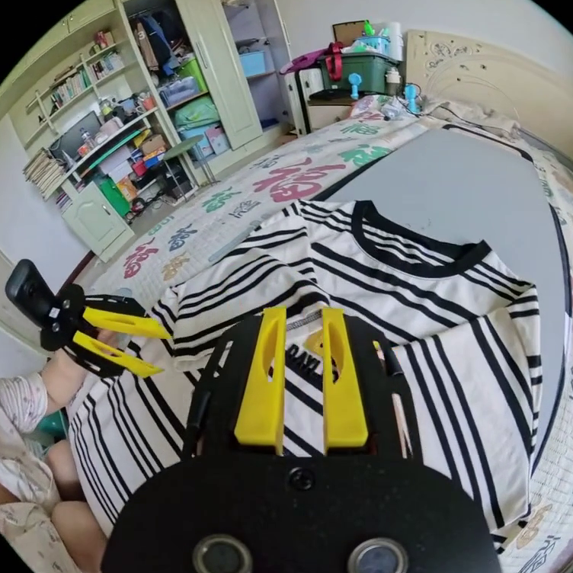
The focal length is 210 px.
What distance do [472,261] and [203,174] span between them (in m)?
3.118

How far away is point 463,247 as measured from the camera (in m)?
0.326

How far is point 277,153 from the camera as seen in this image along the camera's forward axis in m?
0.921

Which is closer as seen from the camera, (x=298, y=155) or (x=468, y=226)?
(x=468, y=226)

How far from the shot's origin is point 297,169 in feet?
2.447

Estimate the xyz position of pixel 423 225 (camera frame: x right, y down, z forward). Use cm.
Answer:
(28.9, -13.9, 39.6)

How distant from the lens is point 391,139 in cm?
77.2

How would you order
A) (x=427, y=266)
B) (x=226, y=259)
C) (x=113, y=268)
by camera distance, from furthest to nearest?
(x=113, y=268), (x=226, y=259), (x=427, y=266)

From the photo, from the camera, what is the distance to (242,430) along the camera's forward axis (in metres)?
0.057

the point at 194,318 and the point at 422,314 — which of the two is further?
the point at 194,318

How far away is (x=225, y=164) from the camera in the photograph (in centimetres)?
278.2

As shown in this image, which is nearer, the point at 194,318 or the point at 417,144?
the point at 194,318

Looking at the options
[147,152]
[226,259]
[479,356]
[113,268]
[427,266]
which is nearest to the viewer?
[479,356]

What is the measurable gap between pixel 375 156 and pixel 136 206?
333.7 cm

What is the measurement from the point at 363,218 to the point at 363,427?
1.467 ft

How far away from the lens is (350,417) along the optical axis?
0.190 feet

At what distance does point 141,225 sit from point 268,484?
3.338 metres

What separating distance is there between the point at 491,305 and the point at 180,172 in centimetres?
306.8

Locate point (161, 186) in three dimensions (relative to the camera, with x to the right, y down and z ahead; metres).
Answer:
(-1.849, -1.509, 2.723)

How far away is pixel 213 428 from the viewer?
0.058 m

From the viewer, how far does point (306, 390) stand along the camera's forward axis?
0.875 ft

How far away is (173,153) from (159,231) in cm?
185.0

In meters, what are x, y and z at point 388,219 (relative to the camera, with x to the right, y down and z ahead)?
(0.215, -0.148, 0.420)
